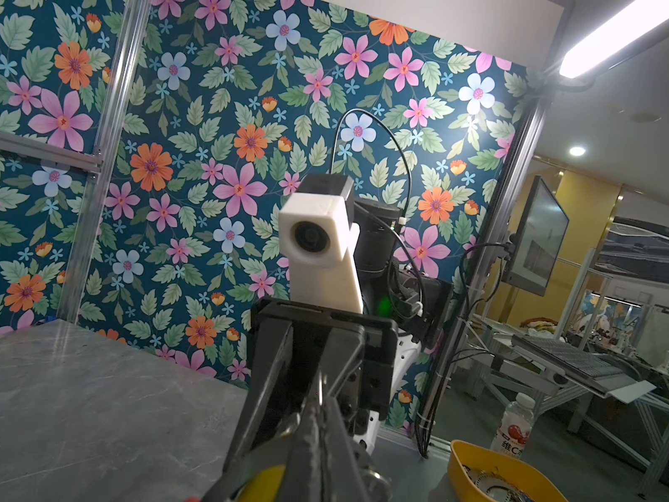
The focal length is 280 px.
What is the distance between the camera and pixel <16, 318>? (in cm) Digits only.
63
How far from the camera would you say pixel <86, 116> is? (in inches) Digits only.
26
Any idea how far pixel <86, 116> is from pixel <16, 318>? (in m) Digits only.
0.48
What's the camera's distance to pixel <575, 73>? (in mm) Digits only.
575
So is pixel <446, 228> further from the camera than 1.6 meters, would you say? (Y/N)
N
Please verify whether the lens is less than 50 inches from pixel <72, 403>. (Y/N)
Y
